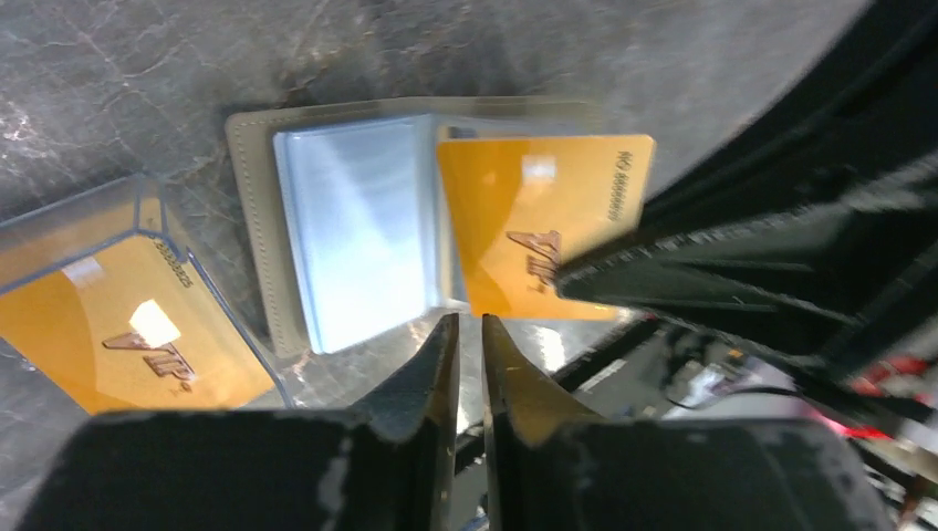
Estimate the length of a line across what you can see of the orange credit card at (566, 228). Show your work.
Physical size ≈ 5.3 cm
Endpoints: (453, 231), (632, 227)
Apparent size = √((632 - 453)² + (231 - 227)²) = 179 px
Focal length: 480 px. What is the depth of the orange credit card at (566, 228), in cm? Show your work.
Depth = focal length · physical size / apparent size = 480 · 5.3 / 179 = 14.2 cm
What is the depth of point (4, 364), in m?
0.165
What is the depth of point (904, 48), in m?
0.098
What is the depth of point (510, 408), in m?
0.079
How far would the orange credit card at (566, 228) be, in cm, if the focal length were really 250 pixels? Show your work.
Depth = focal length · physical size / apparent size = 250 · 5.3 / 179 = 7.4 cm
